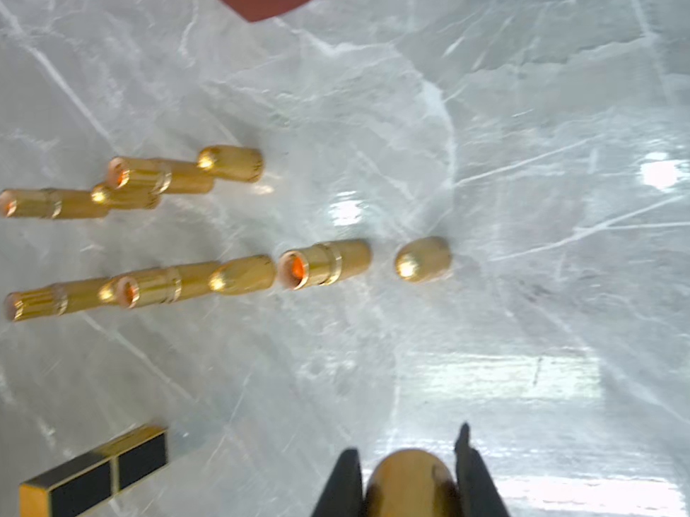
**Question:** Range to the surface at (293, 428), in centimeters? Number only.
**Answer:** 29.5

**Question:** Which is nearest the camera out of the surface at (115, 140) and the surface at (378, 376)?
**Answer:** surface at (378, 376)

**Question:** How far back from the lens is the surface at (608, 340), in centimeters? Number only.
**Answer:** 20.2

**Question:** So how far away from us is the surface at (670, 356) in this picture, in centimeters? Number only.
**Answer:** 19.0

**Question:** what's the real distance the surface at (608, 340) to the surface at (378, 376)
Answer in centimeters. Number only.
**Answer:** 11.8

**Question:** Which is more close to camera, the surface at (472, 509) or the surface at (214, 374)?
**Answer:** surface at (472, 509)

